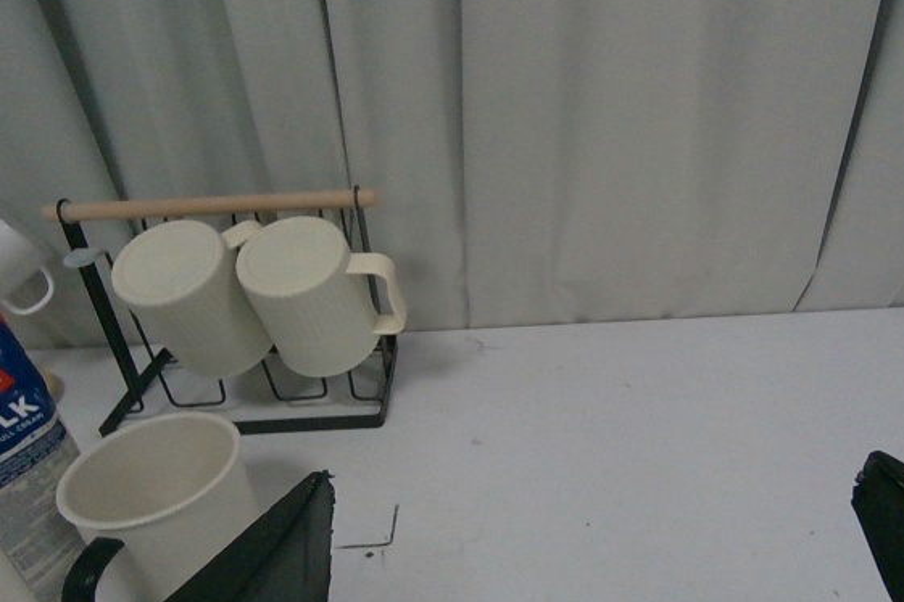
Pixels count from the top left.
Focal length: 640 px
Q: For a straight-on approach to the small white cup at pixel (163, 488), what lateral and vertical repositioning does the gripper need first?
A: 22.9 cm left, then 21.4 cm down
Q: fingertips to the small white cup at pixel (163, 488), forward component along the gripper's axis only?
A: 21.8 cm
